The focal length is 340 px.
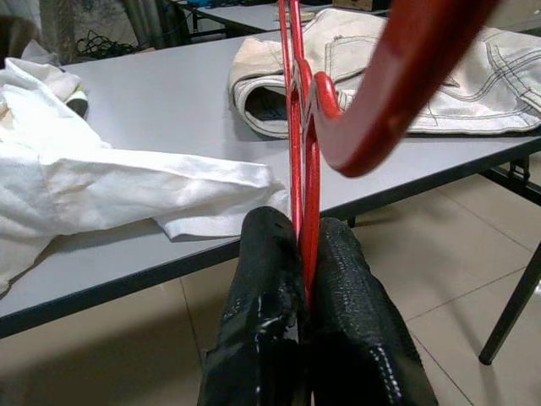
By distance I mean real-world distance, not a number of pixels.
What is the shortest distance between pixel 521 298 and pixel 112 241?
2.700 ft

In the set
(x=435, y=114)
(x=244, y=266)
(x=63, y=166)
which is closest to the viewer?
(x=244, y=266)

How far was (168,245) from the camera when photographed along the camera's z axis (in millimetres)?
216

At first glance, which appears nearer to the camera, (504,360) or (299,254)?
(299,254)

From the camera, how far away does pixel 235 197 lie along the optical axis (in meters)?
0.217

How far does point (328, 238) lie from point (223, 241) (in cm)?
14.9

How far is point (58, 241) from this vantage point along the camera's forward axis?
219 millimetres

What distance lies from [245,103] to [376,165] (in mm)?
300

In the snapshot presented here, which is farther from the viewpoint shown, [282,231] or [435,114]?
[435,114]

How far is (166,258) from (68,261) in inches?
2.36

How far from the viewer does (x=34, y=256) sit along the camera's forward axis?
20.5 cm

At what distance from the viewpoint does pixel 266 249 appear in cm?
6.7

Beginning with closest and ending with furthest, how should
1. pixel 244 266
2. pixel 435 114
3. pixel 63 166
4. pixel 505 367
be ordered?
1. pixel 244 266
2. pixel 63 166
3. pixel 435 114
4. pixel 505 367

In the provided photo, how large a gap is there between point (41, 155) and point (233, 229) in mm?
115

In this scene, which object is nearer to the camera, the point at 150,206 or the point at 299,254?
the point at 299,254

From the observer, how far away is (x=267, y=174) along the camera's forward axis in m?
0.218

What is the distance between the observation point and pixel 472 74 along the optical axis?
0.383m

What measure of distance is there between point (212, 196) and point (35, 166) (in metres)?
0.096

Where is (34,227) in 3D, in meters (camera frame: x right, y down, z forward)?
(-0.136, 0.017, 0.195)

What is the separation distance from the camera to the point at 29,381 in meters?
0.816

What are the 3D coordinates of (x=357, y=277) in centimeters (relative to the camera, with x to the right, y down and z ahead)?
(1.7, 1.5, 6.4)

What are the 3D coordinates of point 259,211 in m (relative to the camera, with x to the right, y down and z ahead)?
(-0.002, 0.003, 0.084)

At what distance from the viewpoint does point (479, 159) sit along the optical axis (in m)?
0.283
